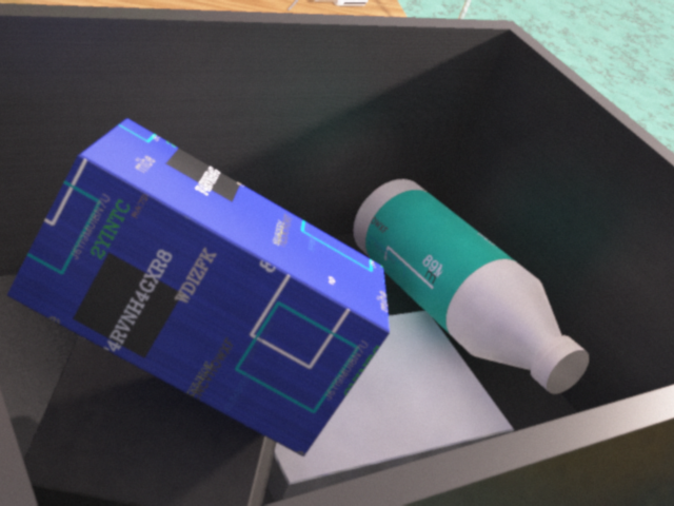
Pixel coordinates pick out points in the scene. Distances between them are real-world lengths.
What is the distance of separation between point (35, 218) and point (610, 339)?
347 mm

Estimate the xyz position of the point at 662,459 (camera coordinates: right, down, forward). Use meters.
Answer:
(0.129, 0.082, 0.352)

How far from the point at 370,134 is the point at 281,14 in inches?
4.60

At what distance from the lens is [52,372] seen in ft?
1.511

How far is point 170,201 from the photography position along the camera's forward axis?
319 mm

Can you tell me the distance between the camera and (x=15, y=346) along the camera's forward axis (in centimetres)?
46.6

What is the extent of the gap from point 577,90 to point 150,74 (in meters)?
0.256

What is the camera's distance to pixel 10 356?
46.0 centimetres

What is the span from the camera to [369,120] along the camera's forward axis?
56.8 cm

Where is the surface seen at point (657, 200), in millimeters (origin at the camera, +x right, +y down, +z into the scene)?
(179, -29, 498)

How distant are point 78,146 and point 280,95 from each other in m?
0.122

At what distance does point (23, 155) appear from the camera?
17.90 inches

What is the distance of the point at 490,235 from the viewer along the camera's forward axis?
61.2 cm

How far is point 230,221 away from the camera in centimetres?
33.7

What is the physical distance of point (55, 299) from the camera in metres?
0.329

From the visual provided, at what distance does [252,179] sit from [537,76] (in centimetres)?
19.3

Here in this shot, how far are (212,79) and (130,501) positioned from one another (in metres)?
0.235

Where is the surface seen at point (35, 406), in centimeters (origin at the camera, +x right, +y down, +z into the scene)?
(-15.5, 7.9, 44.1)

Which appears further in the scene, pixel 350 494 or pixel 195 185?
pixel 195 185
